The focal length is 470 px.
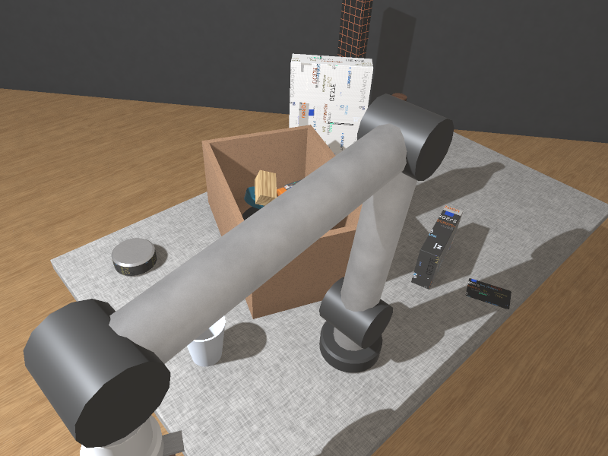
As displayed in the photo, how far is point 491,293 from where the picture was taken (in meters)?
0.966

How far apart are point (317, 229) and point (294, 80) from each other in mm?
719

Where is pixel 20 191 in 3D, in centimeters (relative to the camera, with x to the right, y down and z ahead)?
(-149.7, -19.0, 249.8)

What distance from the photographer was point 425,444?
5.149 ft

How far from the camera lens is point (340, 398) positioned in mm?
775

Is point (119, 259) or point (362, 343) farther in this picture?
point (119, 259)

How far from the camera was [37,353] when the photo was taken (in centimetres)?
38.2

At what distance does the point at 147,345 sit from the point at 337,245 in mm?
494

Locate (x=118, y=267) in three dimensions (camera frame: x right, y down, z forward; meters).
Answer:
(-0.371, 0.080, 0.947)

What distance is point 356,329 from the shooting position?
2.433ft

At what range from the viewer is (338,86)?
1126 millimetres

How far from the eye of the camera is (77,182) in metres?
2.582

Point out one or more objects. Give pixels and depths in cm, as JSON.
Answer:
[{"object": "can", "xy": [134, 257], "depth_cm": 95.1}, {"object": "block", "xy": [265, 188], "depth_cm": 95.4}, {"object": "box", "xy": [436, 247], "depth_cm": 92.8}]

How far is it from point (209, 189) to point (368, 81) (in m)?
0.451

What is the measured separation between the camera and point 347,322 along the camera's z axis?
29.52 inches

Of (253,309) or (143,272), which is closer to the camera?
(253,309)

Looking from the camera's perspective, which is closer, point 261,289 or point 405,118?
point 405,118

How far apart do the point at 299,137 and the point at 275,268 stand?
0.694 meters
